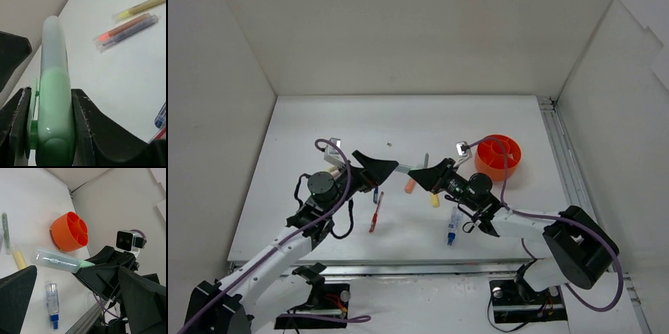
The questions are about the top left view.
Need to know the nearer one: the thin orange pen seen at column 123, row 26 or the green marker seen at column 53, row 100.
The green marker
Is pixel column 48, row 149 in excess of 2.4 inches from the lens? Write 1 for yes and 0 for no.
1
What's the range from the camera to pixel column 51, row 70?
5.5 inches
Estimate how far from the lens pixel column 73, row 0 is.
27.9 inches
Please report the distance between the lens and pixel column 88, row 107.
4.6 inches
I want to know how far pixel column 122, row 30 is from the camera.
19.4 inches
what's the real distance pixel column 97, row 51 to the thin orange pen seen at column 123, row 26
2.7 inches
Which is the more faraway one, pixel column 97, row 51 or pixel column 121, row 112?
Pixel column 97, row 51
